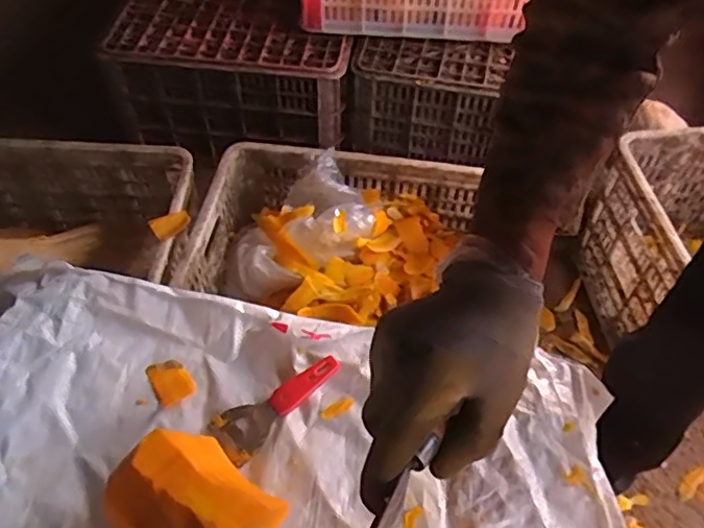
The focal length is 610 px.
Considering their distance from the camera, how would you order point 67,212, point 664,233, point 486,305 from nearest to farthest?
point 486,305
point 664,233
point 67,212

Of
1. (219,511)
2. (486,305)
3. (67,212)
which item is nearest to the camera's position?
(486,305)

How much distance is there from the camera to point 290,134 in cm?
134.2

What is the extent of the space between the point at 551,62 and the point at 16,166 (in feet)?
3.045

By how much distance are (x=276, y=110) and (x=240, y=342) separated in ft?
2.416

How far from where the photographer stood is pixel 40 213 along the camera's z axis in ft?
3.701

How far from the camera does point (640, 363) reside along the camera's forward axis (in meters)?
0.666

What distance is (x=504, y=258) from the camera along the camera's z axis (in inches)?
14.34

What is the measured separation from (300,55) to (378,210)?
40.7 centimetres

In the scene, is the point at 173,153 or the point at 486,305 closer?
the point at 486,305

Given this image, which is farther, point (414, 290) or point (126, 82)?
point (126, 82)

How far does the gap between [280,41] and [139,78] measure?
303 mm

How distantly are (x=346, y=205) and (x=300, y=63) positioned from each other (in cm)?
37.2

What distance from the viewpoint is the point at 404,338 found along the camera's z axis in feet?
1.153

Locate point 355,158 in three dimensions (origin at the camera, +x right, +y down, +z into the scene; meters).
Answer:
(0.005, -0.188, 1.086)

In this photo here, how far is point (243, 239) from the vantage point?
1081mm

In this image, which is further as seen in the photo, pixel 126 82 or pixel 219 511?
pixel 126 82

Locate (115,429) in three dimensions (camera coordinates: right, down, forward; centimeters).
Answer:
(-24.6, 17.2, 62.7)

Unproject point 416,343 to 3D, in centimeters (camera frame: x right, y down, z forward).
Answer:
(3.6, 4.5, 34.4)

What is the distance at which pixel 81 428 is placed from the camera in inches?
24.22

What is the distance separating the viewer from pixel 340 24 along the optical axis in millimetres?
1251

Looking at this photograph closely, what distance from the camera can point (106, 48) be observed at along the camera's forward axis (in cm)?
121.9

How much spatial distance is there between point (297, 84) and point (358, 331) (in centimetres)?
73.6
